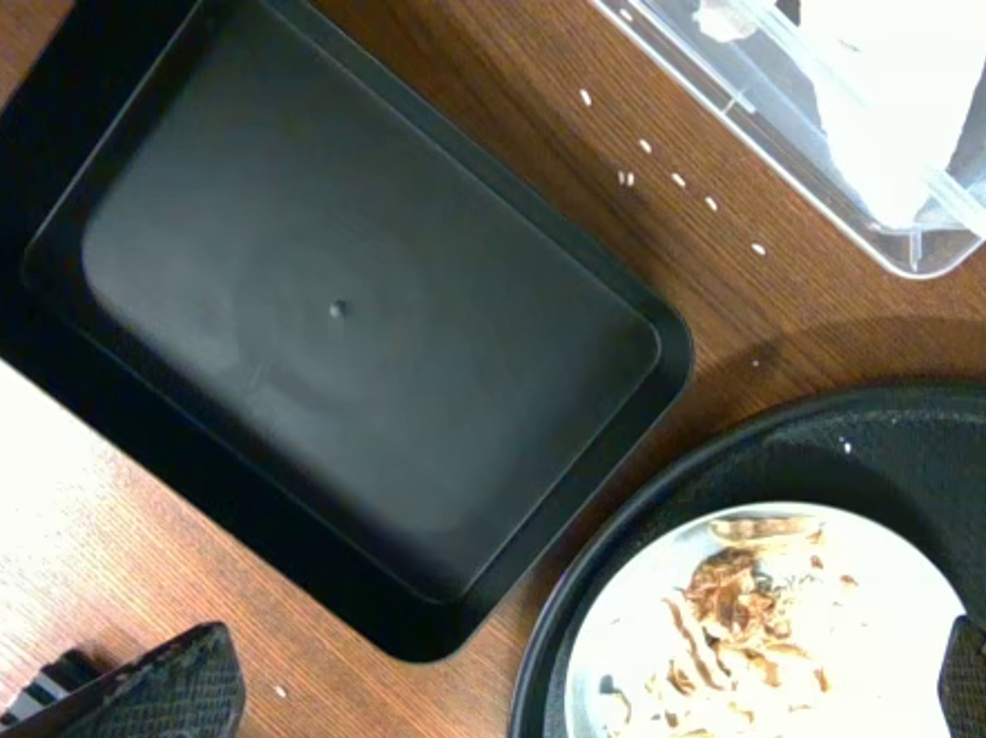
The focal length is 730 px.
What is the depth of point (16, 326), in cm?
31.4
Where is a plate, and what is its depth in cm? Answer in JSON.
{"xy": [880, 721], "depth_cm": 34.0}
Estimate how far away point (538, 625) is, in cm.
32.2
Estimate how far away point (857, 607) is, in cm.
33.3
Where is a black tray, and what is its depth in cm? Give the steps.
Position in the image: (230, 244)
Edge pixels: (25, 82), (579, 507)
Size in the image = √((579 − 25)² + (507 − 82)²) = 698 px
Actual size ≈ 28.0 cm
Distance from the camera = focal length × actual size ÷ size in the image = 730 × 28.0 ÷ 698 = 29.3 cm
